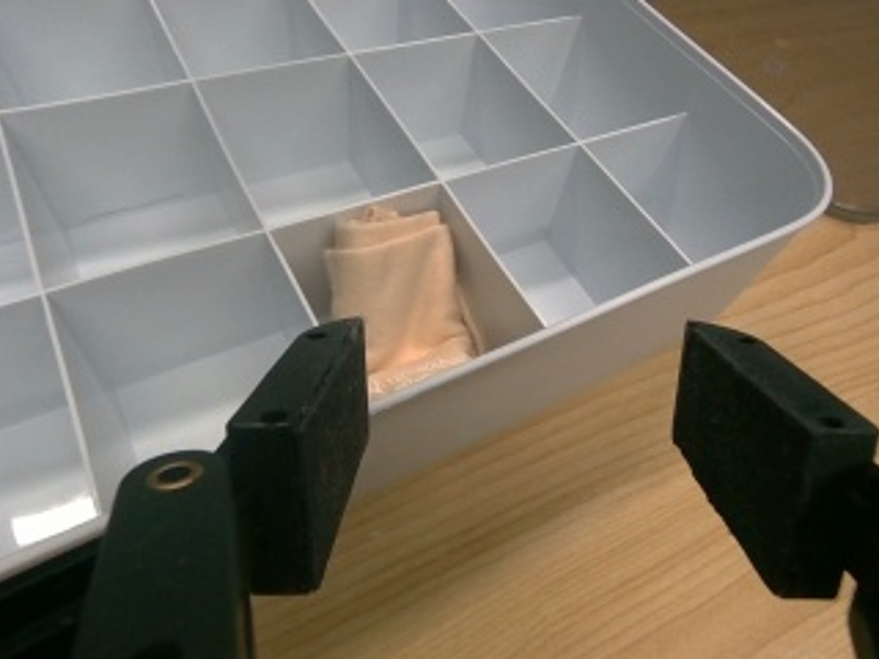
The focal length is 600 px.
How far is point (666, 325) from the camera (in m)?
0.212
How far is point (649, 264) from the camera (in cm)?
21.9
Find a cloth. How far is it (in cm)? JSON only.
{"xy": [402, 281], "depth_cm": 19.2}
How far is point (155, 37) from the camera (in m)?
0.259
